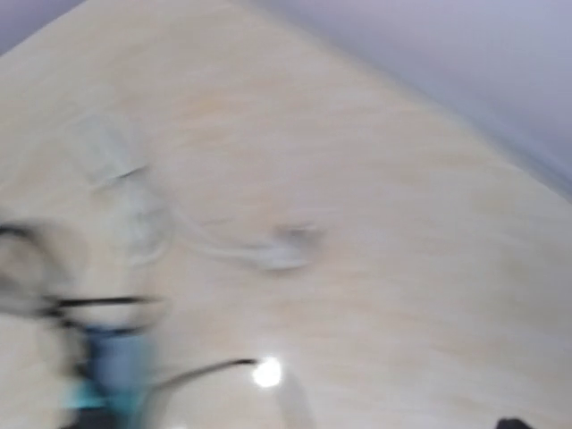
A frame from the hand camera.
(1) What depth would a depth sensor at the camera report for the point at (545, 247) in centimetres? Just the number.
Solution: 40.3
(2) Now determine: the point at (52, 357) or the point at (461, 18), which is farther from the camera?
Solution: point at (461, 18)
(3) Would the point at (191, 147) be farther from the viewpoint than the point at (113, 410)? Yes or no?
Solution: yes
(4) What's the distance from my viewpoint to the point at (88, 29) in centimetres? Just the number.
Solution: 56.8
